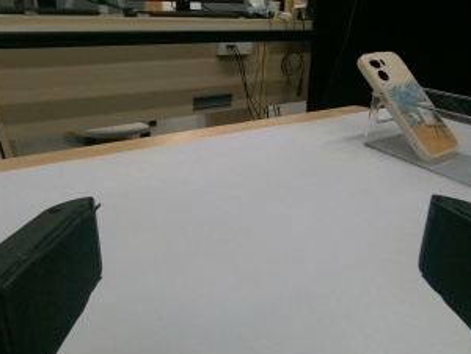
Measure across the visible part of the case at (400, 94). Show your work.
Actual span ≈ 16.7 cm
Edge pixels: (371, 54), (444, 155)
Span in pixels = sqrt((444 - 371)^2 + (155 - 54)^2) = 125 px
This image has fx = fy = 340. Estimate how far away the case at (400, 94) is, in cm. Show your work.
Depth = focal length * actual span / span in pixels = 340 * 16.7 / 125 = 45.4 cm
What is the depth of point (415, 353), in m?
0.19
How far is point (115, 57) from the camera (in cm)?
135.4
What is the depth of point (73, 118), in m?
1.39
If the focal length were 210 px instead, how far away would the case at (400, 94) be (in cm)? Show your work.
Depth = focal length * actual span / span in pixels = 210 * 16.7 / 125 = 28.1 cm
